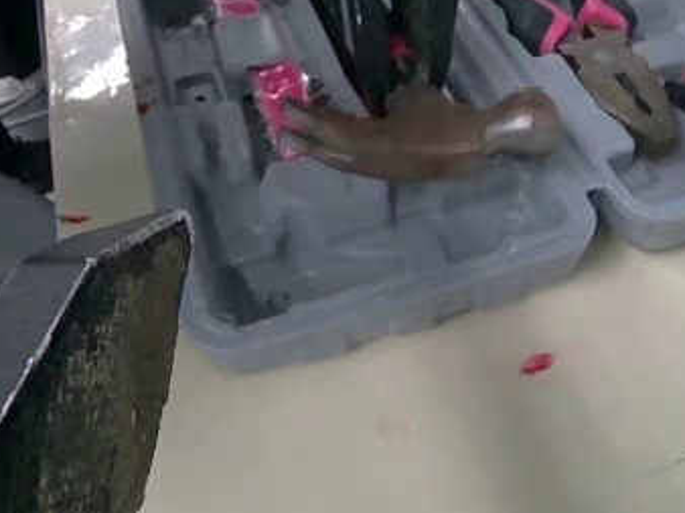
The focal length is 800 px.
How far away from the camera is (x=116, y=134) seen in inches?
11.15

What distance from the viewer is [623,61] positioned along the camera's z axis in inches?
10.47

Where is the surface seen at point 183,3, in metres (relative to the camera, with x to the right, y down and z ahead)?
(-0.064, -0.103, 0.318)

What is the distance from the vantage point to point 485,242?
0.755 feet

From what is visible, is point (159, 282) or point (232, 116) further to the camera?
point (232, 116)

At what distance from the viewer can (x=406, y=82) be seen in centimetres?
22.1

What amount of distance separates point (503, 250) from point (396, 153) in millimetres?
42

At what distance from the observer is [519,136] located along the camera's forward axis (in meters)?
0.216

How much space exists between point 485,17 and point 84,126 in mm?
150

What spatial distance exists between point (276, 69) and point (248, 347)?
10.9cm

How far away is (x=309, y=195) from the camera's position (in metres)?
0.242

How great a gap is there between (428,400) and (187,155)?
110mm

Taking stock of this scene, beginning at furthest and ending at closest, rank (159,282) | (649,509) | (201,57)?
1. (201,57)
2. (649,509)
3. (159,282)

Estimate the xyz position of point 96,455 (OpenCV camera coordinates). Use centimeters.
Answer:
(-2.2, 1.8, 7.4)

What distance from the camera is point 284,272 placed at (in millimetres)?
229

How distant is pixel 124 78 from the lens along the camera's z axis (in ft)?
0.997

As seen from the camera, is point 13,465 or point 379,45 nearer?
point 13,465

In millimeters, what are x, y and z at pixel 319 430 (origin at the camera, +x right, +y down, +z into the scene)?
(-6, 44, 211)

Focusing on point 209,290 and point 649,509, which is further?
point 209,290

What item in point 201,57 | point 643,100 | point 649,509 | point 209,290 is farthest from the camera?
point 201,57

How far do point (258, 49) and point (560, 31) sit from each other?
0.353ft

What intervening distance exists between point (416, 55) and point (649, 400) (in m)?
0.113

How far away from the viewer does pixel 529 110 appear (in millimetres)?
216
